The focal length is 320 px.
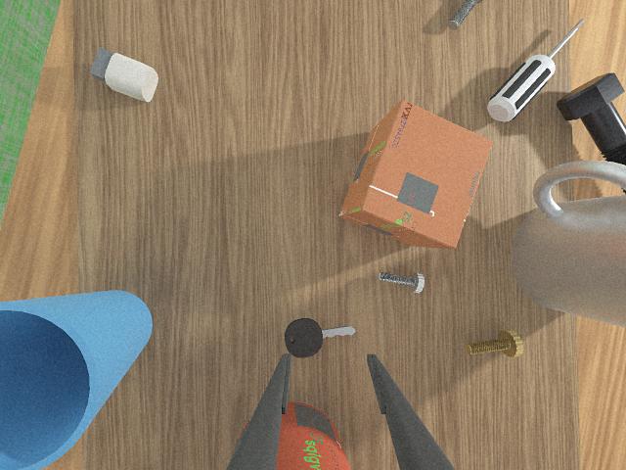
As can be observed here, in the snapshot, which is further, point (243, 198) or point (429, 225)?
point (243, 198)

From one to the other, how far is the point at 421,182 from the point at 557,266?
0.377 ft

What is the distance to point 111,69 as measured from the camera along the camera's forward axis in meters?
0.191

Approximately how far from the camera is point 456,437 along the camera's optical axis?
0.239 metres

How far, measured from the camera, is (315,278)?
0.225 m

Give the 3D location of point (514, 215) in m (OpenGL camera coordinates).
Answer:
(0.156, 0.015, -0.246)

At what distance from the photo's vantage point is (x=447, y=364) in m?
0.238

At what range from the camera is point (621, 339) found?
0.262 metres

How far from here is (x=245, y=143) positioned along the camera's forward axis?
0.717 ft

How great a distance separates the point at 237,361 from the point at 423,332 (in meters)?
0.135

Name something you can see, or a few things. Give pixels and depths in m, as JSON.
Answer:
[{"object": "box", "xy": [417, 178], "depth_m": 0.177}, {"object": "screwdriver", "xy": [525, 83], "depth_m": 0.224}, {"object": "plug", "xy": [124, 74], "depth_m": 0.192}, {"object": "cup", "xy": [60, 370], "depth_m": 0.178}, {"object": "mug", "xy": [575, 247], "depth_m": 0.196}, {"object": "key", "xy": [310, 336], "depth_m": 0.221}]

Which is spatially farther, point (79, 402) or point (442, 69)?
point (442, 69)

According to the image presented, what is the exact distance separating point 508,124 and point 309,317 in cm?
21.1

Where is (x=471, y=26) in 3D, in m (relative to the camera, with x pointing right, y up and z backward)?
(0.121, 0.158, -0.242)

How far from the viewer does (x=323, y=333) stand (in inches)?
8.76

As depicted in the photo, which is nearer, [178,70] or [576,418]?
[178,70]

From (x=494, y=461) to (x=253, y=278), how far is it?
23.1cm

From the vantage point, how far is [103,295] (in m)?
0.177
